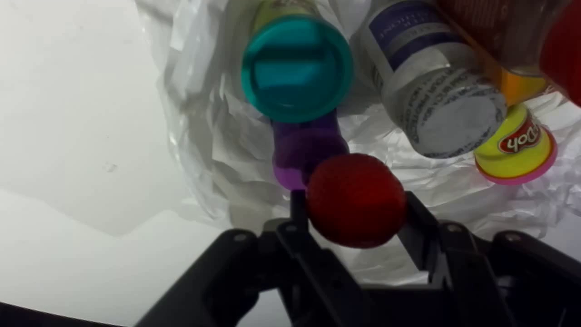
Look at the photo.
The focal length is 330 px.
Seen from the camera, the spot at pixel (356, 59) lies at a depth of 0.199 m.
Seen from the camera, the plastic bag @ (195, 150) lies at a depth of 0.131 m.
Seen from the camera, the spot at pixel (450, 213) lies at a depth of 0.249 m.
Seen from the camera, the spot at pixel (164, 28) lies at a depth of 0.178 m.
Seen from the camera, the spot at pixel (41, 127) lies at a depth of 0.223 m.
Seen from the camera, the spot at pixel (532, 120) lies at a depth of 0.213 m.
